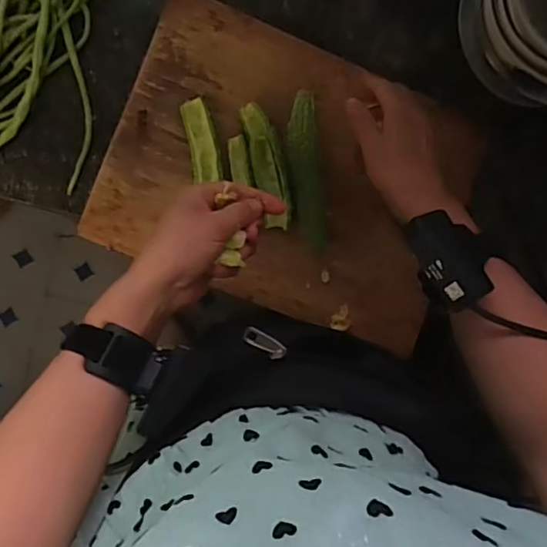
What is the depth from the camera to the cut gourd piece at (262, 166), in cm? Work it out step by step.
Edges: (254, 102), (281, 228)
Physical size across the view ≈ 13.1 cm
Size in pixels = √((281 − 254)² + (228 − 102)²) = 129 px
Focal length ≈ 550 px
Depth = focal length × physical size / size in pixels = 550 × 13.1 / 129 = 55.9 cm
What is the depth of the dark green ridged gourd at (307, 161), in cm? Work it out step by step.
Edges: (298, 90), (315, 250)
Physical size across the view ≈ 16.4 cm
Size in pixels = √((315 − 298)² + (250 − 90)²) = 161 px
Depth = focal length × physical size / size in pixels = 550 × 16.4 / 161 = 56.0 cm
